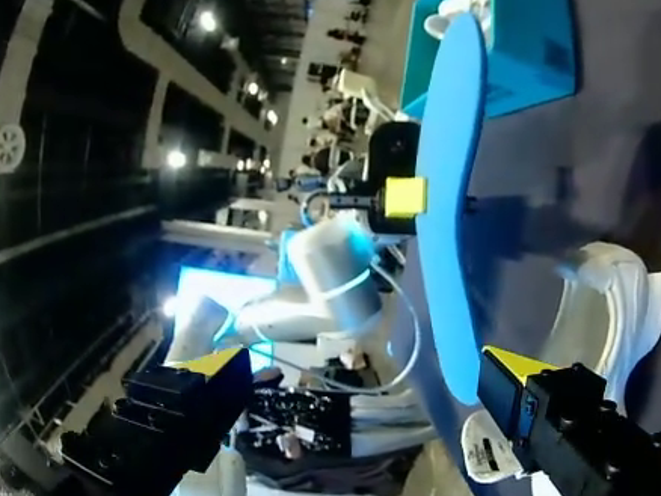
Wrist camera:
**What depth does the camera see the insole near (445, 213) at? Measure in metres.**
about 0.16 metres

**From where this photo was taken, how far away is the spot at pixel (282, 472)? Measure in metres.**
about 2.43 metres

**what depth is the spot at pixel (230, 484) at
Measure in metres.**
about 0.33 metres

**which one closer to camera, the spot at pixel (273, 318) or the spot at pixel (334, 65)?**
the spot at pixel (273, 318)

**Estimate the distance that separates the insole near (445, 213) and the spot at pixel (159, 333). Measure in metres.**
about 6.94 metres

**Based on this photo, what's the distance between the spot at pixel (334, 65) and the spot at pixel (316, 118)? Measure in metres.**
about 1.31 metres

**What's the distance from my viewpoint to the spot at pixel (316, 118)? Measure in metres.**
about 6.75 metres

**If I'm looking through this camera, how far away is the spot at pixel (136, 220)? Measure in metres.**
about 5.23 metres

